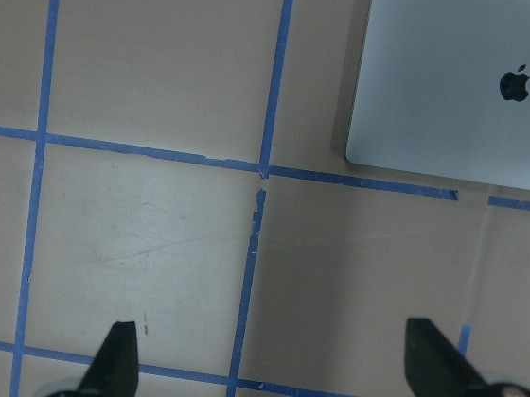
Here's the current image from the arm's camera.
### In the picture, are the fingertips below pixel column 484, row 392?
No.

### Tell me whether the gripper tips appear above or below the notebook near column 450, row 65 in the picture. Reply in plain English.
In the picture, the gripper tips are below the notebook near column 450, row 65.

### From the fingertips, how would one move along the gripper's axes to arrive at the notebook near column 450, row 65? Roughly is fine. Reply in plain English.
The move is 0.20 m right, 0.13 m up and 0.29 m forward.

